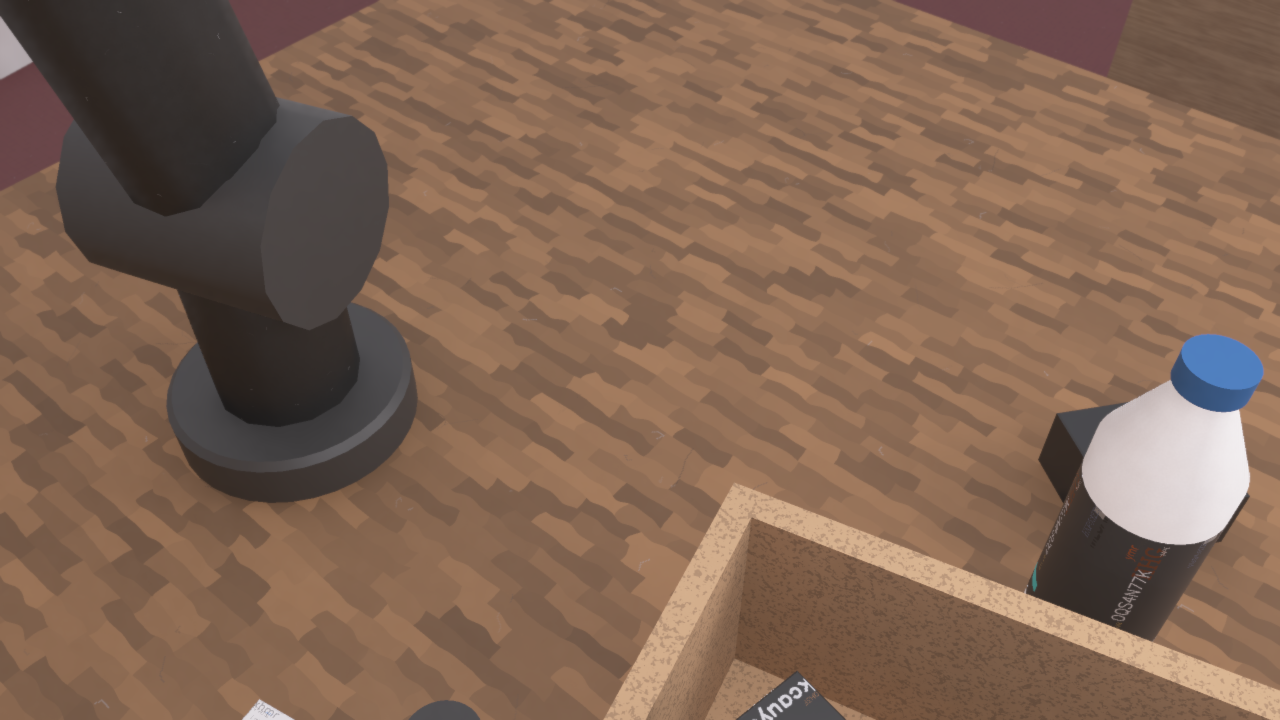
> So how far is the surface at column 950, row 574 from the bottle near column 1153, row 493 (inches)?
3.5 inches
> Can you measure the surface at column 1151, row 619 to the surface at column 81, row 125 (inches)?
20.4 inches
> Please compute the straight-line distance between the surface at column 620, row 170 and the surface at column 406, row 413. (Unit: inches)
11.3 inches
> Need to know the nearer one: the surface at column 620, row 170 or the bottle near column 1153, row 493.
the bottle near column 1153, row 493
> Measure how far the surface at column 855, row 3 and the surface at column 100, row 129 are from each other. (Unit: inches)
28.9 inches
